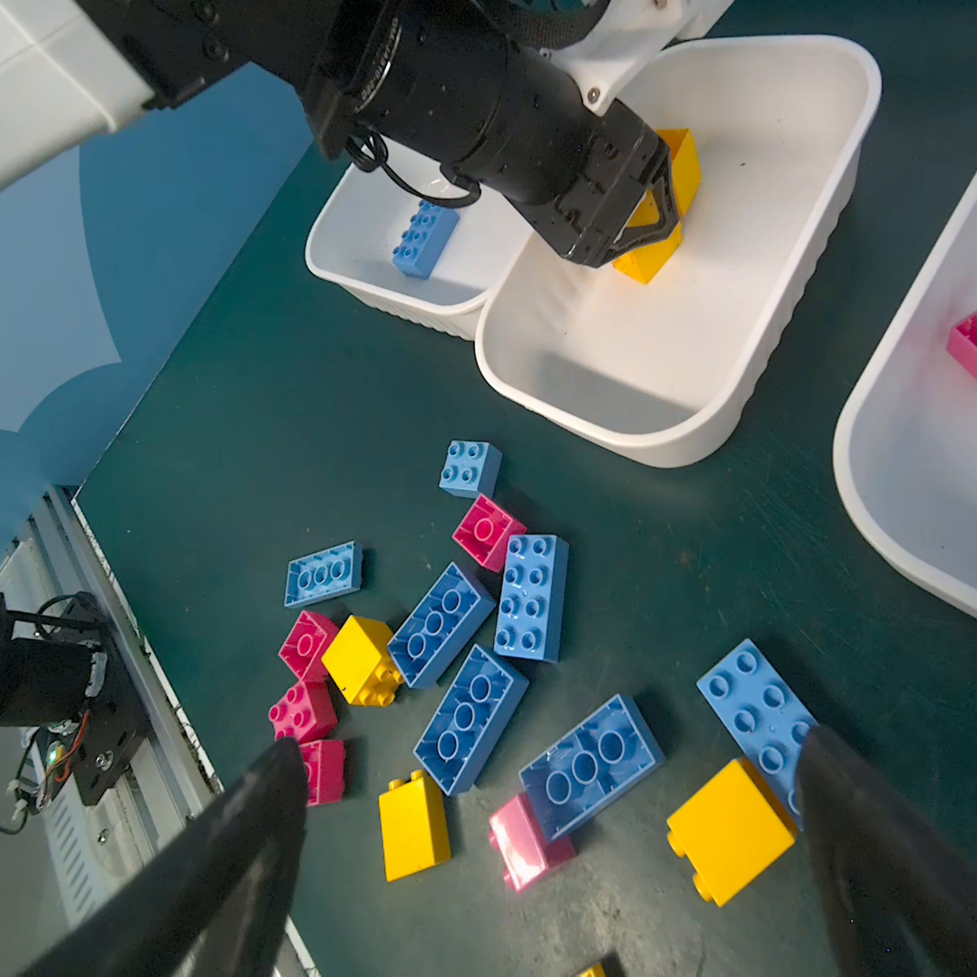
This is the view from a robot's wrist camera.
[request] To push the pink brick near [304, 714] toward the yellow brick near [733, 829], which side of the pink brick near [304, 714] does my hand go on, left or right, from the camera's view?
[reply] Left
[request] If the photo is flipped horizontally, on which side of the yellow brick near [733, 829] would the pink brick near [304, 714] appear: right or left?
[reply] Right
